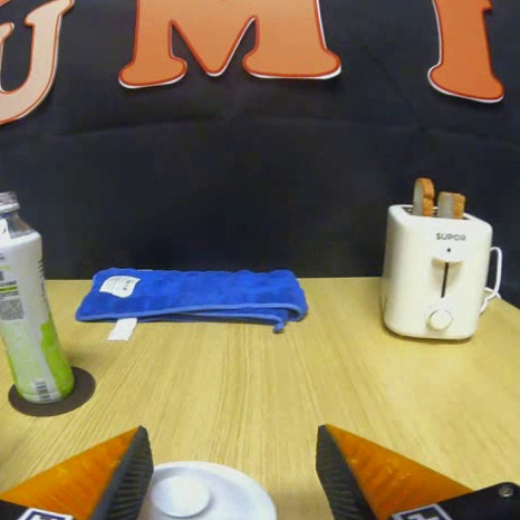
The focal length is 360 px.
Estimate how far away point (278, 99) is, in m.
0.552
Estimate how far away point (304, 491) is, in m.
0.207
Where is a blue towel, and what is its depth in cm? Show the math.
Location: (133, 294)
Edges: (84, 299), (305, 301)
Apparent size = √((305 - 84)² + (301 - 299)²) = 221 px
True size ≈ 35.6 cm
Distance = focal length · true size / apparent size = 360 · 35.6 / 221 = 58.0 cm
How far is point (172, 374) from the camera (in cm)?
38.1
